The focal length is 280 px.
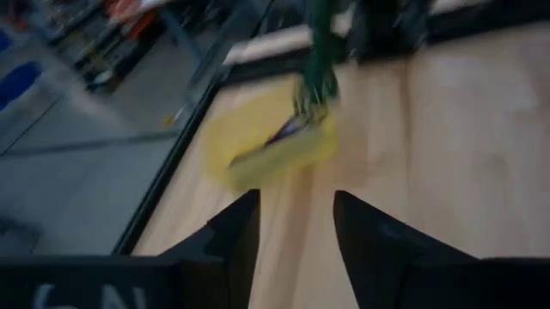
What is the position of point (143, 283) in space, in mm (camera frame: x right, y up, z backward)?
(-16, -16, -34)

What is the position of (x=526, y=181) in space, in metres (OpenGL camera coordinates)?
(0.244, -0.024, -0.269)

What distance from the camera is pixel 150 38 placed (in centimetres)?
386.8

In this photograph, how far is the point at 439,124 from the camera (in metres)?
0.348

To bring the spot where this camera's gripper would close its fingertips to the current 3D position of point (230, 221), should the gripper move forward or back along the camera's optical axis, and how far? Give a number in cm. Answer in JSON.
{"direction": "back", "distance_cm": 3.3}

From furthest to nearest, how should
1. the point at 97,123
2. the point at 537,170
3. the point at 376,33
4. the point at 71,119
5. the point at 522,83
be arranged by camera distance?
the point at 71,119 → the point at 97,123 → the point at 376,33 → the point at 522,83 → the point at 537,170

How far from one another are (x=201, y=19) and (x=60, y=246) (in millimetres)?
2761

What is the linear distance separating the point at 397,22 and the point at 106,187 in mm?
2371

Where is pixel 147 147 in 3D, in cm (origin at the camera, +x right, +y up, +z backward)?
(-107.8, 8.3, -230.9)

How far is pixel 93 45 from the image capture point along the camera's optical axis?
3.391 metres

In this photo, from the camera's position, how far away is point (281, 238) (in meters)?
0.337

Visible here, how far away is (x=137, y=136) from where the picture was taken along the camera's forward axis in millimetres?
2491

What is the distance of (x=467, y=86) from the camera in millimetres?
366

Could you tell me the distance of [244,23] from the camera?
301.9 cm

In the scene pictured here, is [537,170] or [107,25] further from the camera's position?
[107,25]

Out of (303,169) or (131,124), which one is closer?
(303,169)

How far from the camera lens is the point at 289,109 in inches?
18.45

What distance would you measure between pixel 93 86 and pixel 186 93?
69.08 inches

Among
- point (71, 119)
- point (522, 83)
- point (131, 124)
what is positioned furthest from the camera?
point (71, 119)

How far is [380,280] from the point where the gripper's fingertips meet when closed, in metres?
0.044

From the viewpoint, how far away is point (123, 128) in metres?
2.721

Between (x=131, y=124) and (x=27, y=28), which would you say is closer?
(x=131, y=124)

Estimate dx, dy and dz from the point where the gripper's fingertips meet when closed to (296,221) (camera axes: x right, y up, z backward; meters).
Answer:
(0.014, -0.061, -0.234)

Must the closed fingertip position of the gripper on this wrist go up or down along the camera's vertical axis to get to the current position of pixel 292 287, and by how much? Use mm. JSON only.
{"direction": "down", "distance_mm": 120}

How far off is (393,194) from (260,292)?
7.25 inches

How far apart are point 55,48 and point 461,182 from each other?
4323 mm

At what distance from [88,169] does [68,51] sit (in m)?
1.830
